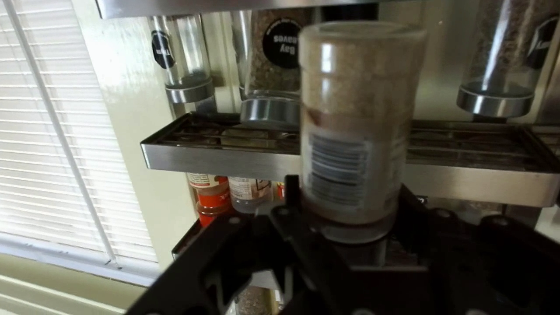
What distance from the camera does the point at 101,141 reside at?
1.705 feet

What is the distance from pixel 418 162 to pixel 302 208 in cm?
11.3

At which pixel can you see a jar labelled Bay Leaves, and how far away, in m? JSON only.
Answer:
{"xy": [280, 57], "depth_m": 0.195}

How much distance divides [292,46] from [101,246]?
0.660m

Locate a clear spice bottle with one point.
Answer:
[357, 127]

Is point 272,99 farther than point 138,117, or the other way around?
point 138,117

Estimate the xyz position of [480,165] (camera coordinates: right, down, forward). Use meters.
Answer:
(0.131, 0.004, 0.213)

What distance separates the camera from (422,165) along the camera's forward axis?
0.214 m

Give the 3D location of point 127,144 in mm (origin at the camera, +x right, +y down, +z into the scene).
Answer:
(-180, -17, 372)

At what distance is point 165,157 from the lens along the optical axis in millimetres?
275

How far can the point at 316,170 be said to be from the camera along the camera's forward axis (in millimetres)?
128

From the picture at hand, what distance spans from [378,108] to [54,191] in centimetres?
71.5

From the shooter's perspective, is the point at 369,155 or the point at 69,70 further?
the point at 69,70

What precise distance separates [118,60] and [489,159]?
0.340 m

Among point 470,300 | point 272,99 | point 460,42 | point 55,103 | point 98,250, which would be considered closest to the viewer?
point 470,300

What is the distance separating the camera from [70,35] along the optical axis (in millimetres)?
444

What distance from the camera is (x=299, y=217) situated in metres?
0.120

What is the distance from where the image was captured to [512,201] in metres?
0.207

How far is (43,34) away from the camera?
45.8 centimetres
